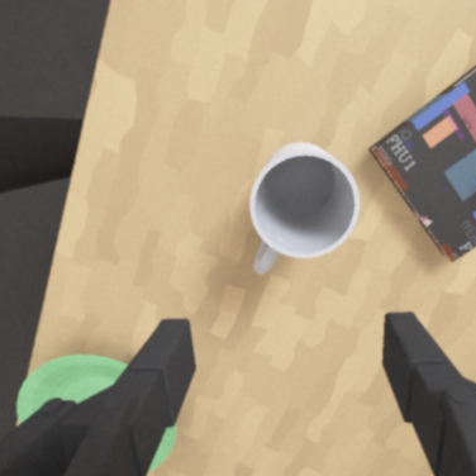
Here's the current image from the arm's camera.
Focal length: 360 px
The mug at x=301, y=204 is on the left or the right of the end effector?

right

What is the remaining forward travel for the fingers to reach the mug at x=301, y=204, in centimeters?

approximately 21.6 cm

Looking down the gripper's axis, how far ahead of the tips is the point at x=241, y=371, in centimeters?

approximately 21.8 cm

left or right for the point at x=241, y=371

left

